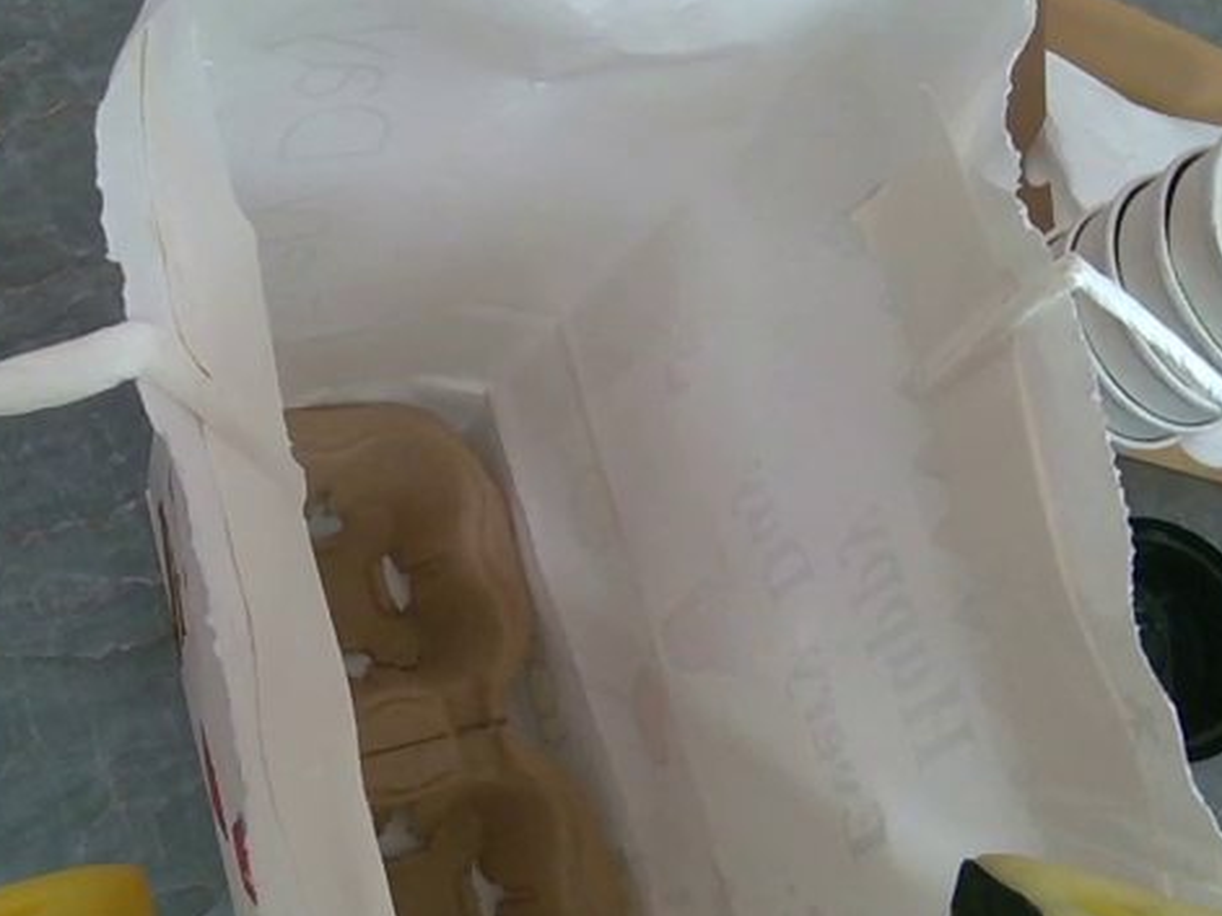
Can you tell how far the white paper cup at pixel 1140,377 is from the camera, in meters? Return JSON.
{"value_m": 0.328}
